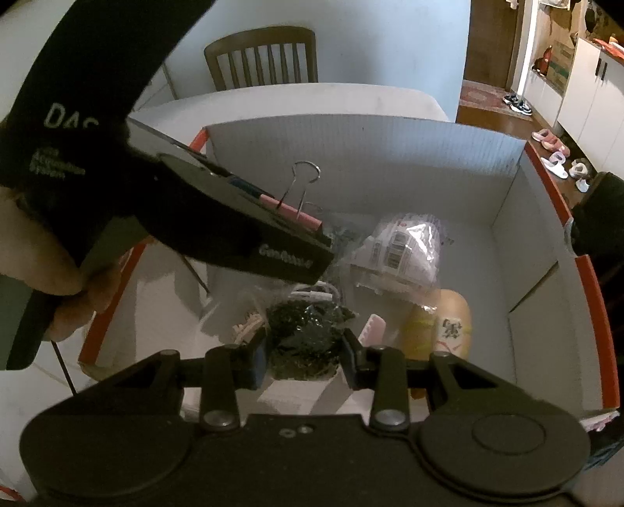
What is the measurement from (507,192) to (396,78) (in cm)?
104.8

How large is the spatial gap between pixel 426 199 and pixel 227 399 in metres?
0.247

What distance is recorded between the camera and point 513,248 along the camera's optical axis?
20.5 cm

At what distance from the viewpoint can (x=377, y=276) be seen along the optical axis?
0.197m

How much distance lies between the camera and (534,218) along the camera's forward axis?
6.66 inches

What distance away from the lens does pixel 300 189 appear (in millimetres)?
268

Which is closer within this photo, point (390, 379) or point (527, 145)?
point (390, 379)

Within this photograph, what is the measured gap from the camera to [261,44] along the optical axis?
882 millimetres

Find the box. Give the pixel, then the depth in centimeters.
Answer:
(351, 155), 22.8 centimeters

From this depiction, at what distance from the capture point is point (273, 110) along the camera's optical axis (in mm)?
434

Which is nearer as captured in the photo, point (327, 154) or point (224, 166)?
point (327, 154)

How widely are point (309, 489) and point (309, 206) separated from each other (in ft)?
0.870

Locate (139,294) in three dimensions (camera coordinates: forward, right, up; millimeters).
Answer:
(158, -102, -17)

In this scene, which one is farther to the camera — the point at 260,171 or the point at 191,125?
the point at 191,125

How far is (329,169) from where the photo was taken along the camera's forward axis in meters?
0.244

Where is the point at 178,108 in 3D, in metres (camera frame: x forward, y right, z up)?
(0.512, -0.270, 0.337)

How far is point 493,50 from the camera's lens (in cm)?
167.8

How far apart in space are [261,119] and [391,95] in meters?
0.342
